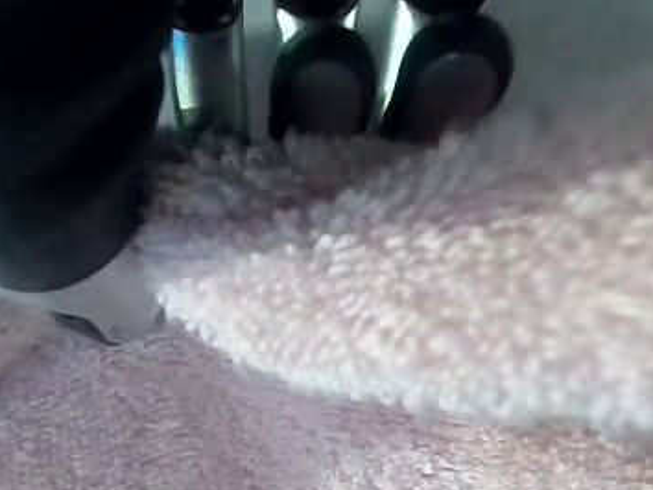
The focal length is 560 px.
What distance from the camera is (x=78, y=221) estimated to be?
0.08 m

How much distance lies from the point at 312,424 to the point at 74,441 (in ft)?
0.15

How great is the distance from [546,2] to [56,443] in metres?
0.16

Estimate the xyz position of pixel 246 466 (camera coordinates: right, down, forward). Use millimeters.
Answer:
(-16, 43, 106)

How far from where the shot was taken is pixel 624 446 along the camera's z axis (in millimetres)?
121

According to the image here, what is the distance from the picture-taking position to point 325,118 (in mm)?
113

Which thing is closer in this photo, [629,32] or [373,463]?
[373,463]

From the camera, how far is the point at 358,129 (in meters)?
0.12

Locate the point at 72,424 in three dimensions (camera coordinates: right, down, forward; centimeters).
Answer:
(-4.7, 3.4, 9.7)

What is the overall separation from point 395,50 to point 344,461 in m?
0.08

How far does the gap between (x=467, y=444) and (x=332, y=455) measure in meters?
0.03

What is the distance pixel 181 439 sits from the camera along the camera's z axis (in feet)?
0.34

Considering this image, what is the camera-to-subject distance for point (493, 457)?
4.52 inches

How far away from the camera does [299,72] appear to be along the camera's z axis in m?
0.11

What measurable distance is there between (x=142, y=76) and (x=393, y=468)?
87 millimetres

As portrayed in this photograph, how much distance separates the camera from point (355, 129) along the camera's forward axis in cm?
11.7

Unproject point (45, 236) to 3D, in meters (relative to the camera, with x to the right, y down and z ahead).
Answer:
(-0.041, -0.001, 0.076)

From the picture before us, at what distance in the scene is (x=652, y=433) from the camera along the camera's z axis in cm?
11.9

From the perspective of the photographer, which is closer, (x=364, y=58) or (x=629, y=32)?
(x=364, y=58)

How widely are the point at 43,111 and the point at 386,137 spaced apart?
7.9 centimetres
